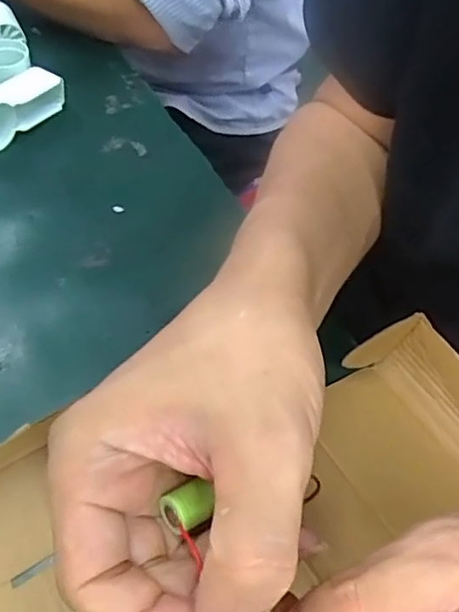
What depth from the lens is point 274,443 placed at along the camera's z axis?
162 mm

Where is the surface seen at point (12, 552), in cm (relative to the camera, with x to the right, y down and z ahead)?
(-11.0, 12.5, 28.9)

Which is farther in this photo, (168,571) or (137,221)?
(137,221)

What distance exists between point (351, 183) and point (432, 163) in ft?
0.158

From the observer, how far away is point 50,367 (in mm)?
355

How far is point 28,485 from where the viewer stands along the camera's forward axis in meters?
0.301

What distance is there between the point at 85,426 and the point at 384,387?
0.246 meters

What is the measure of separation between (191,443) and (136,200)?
0.302 metres

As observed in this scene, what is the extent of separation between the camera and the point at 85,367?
14.05 inches

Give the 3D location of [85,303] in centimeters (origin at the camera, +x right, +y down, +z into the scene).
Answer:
(-9.7, -0.1, 38.8)

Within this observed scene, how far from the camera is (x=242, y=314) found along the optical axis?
188 mm

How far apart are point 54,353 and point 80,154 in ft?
0.601

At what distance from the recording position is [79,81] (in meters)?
0.510

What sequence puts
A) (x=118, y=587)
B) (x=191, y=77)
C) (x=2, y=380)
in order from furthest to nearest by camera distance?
(x=191, y=77) > (x=2, y=380) > (x=118, y=587)

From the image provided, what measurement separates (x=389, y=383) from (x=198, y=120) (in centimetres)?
46.4

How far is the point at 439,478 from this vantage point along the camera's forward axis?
352 mm

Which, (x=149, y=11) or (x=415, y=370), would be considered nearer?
(x=415, y=370)

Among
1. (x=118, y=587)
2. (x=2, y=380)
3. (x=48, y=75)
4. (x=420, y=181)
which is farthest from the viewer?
(x=48, y=75)

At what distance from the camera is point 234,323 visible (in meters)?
0.186

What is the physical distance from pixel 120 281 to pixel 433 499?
240 mm

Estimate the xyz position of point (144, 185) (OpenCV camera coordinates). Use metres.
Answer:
(-0.066, -0.094, 0.455)

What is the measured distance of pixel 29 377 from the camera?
13.75 inches

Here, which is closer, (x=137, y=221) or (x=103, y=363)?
(x=103, y=363)
